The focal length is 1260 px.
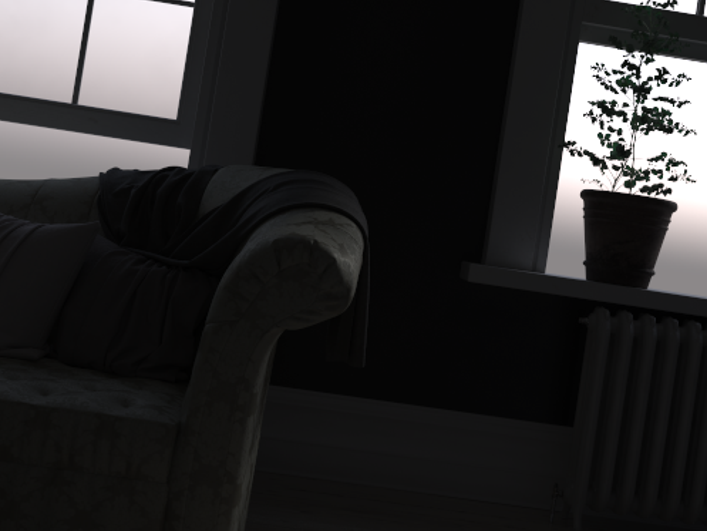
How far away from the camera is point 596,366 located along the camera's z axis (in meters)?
4.59

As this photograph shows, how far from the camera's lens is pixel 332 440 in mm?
4941

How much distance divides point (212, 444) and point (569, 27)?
7.87 ft

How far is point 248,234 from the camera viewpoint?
369cm

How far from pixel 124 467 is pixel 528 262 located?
6.70 feet

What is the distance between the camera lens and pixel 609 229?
466 cm

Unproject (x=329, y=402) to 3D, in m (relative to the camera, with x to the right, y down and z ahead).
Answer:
(-0.09, 0.53, 4.94)

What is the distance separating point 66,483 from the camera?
3.28 m

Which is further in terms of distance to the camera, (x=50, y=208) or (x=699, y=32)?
(x=699, y=32)

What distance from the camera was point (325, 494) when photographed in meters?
4.67

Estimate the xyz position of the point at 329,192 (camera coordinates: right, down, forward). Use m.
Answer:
(-0.07, -0.21, 3.72)

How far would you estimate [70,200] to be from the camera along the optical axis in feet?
14.0

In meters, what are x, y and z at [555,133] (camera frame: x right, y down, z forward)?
(0.78, -0.51, 4.84)

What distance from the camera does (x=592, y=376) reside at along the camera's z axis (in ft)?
15.1

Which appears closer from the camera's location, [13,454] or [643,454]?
[13,454]

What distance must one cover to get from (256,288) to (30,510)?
79cm

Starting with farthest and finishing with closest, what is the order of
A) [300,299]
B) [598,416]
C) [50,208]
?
1. [598,416]
2. [50,208]
3. [300,299]

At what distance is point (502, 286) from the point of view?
16.2 ft

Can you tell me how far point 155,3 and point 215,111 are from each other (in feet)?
1.63

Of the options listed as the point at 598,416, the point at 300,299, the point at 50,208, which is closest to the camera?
the point at 300,299

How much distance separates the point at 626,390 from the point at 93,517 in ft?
7.46

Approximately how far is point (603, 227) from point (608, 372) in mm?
559

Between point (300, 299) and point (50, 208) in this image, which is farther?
point (50, 208)
